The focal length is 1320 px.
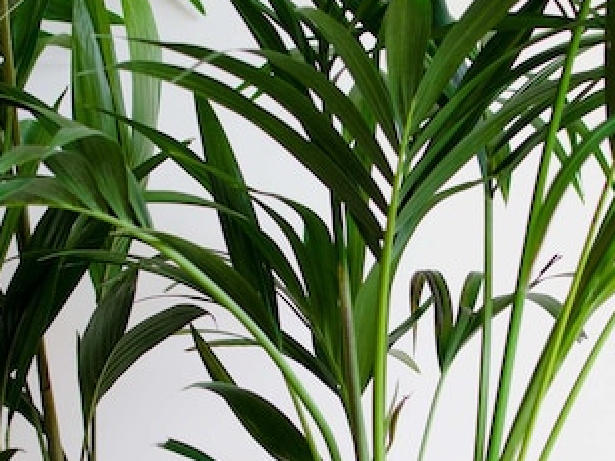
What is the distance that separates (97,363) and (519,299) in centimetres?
34

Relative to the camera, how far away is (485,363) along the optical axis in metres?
0.93

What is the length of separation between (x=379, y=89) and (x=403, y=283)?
1.74 feet

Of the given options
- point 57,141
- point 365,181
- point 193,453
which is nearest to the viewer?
point 57,141

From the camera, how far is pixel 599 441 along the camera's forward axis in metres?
1.30

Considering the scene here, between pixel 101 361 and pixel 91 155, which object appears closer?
pixel 91 155

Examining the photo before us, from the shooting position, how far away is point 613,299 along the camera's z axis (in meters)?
1.34

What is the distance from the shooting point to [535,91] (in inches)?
35.9

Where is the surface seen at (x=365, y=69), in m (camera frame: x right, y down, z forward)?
(0.03, -0.10, 0.80)

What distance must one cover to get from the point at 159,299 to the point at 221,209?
441 mm

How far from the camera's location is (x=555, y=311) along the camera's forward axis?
96 cm

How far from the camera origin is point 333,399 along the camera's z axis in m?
1.31

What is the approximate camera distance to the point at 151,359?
1313 millimetres

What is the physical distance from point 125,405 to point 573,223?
0.49m

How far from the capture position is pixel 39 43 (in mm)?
1162

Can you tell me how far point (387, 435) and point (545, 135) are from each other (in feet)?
0.91

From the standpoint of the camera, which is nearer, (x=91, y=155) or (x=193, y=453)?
(x=91, y=155)

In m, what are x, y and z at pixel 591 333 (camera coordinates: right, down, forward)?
(0.29, 0.11, 1.36)

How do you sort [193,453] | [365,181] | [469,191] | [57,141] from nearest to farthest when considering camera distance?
[57,141], [365,181], [193,453], [469,191]

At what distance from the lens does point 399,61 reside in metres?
0.79

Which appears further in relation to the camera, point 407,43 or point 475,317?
point 475,317

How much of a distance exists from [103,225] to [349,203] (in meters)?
0.24

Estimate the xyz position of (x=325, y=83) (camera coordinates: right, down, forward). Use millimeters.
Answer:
(11, -90, 820)
